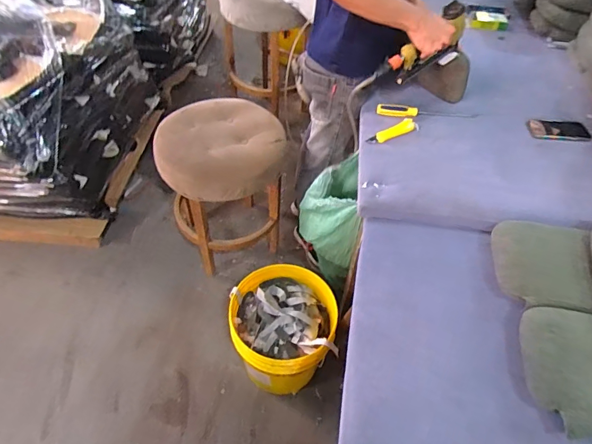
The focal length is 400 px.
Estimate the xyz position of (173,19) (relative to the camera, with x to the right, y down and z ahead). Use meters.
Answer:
(-0.676, -1.119, 2.237)

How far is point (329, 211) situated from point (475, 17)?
1067 mm

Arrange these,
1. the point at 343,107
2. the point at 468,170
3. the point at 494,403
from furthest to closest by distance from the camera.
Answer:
the point at 343,107 → the point at 468,170 → the point at 494,403

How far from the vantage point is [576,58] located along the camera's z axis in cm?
133.7

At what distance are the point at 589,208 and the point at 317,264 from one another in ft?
3.09

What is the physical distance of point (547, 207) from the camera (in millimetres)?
948

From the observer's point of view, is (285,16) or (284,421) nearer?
(284,421)

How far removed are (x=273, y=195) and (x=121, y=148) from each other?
35.53 inches

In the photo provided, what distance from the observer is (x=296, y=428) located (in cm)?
136.1

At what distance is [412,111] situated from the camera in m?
1.17

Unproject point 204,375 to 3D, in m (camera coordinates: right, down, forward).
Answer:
(-0.330, 0.557, 1.463)

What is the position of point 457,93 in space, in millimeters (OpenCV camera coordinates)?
(471, -375, 1178)

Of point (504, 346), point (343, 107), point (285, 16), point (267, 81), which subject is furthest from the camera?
point (267, 81)

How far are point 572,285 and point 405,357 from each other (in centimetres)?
35.5

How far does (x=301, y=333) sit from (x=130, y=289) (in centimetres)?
88.6

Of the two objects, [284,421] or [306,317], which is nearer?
[306,317]

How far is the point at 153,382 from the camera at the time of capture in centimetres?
145.7

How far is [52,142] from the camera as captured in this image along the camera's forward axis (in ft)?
4.99

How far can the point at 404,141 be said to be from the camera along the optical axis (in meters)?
1.10

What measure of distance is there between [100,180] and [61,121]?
0.998 feet

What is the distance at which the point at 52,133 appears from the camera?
4.928 feet

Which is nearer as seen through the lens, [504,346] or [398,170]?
[504,346]

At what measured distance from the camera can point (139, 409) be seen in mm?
1406
